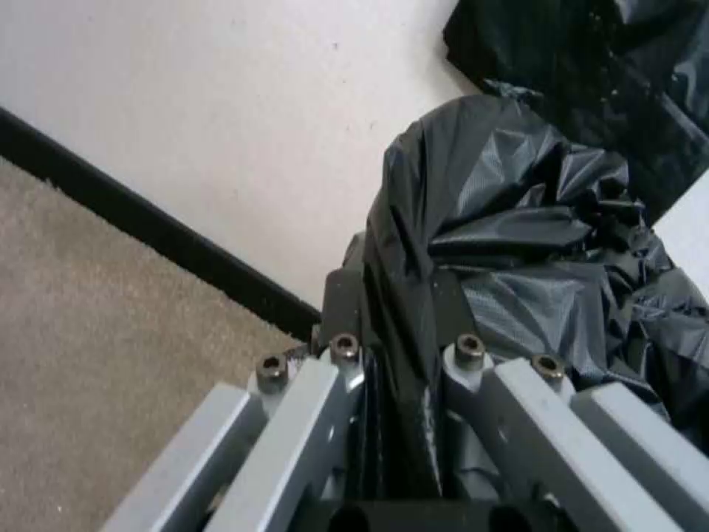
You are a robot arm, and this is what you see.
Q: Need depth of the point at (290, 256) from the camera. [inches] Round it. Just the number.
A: 22
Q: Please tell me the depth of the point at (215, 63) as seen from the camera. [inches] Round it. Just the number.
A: 17
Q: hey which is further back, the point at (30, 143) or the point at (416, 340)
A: point at (30, 143)
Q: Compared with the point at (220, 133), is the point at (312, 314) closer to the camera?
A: no
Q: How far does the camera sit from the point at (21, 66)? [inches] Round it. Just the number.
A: 18
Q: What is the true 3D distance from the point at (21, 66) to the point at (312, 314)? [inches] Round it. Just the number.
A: 18
